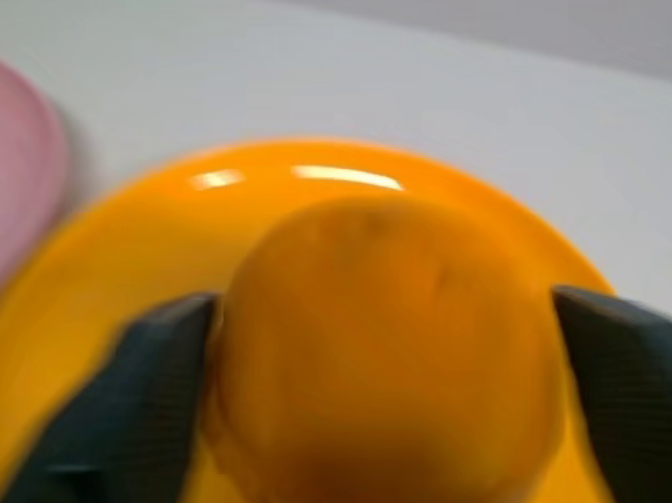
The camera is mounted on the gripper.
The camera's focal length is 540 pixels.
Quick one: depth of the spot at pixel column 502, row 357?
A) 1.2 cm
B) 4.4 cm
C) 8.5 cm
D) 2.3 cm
C
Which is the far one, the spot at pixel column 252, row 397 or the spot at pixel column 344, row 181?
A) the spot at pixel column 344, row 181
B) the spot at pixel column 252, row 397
A
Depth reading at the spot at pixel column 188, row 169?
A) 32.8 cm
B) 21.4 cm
B
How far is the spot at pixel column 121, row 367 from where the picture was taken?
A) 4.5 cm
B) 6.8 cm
B
